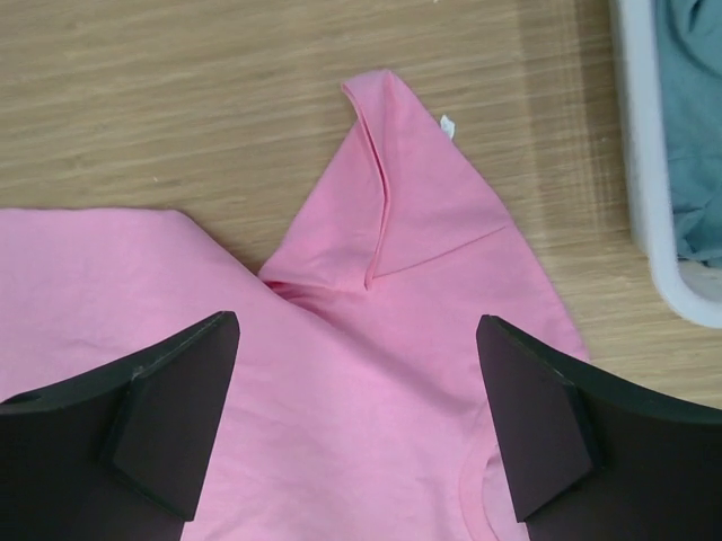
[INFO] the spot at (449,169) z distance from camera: 34 centimetres
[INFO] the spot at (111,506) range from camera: 8 centimetres
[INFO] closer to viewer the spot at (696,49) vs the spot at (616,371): The spot at (696,49)
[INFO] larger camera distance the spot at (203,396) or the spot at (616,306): The spot at (616,306)
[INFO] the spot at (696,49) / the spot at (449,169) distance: 17 centimetres
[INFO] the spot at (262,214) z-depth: 36 centimetres
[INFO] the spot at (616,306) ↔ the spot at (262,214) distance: 29 centimetres
